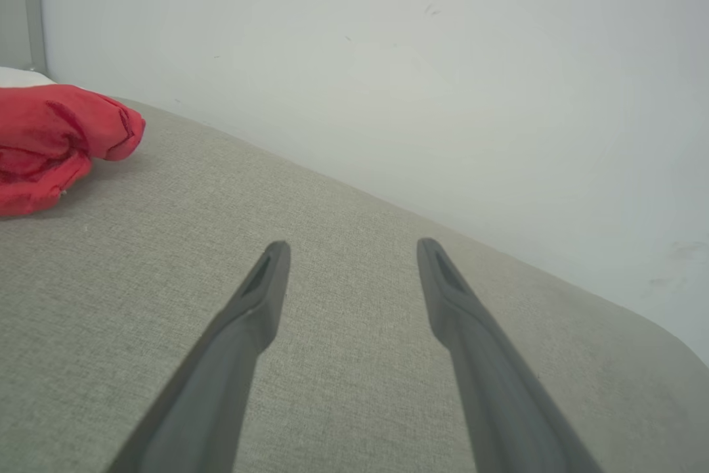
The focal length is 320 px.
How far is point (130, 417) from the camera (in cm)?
16.3
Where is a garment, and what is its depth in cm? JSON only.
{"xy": [22, 145], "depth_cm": 20.4}
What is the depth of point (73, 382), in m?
0.16
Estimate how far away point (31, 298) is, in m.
0.18
